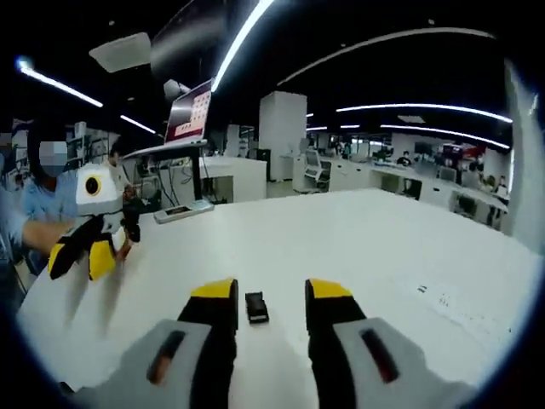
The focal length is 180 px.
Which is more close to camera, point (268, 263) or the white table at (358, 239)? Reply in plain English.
Comparing point (268, 263) and the white table at (358, 239), the smaller distance from the camera belongs to point (268, 263).

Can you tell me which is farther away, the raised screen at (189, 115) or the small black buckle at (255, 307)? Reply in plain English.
Seen from the camera, of the raised screen at (189, 115) and the small black buckle at (255, 307) the further one is the raised screen.

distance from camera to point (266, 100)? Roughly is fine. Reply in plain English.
As far as I can tell, point (266, 100) is 462 cm from the camera.

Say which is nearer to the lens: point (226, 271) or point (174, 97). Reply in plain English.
Of point (226, 271) and point (174, 97), the camera is closer to point (226, 271).

